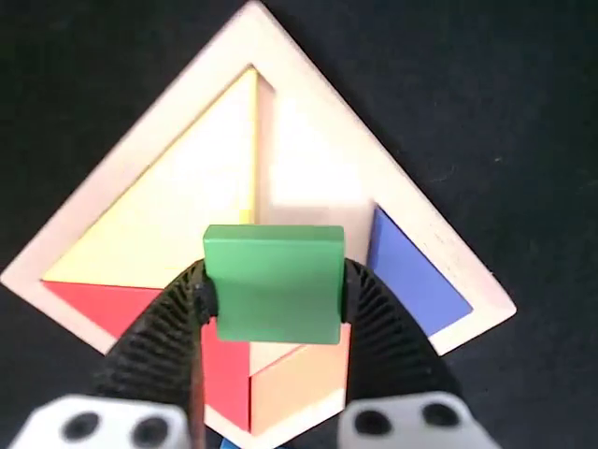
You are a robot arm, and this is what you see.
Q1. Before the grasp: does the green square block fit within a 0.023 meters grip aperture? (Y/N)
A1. N

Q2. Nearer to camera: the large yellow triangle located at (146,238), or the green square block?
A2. the green square block

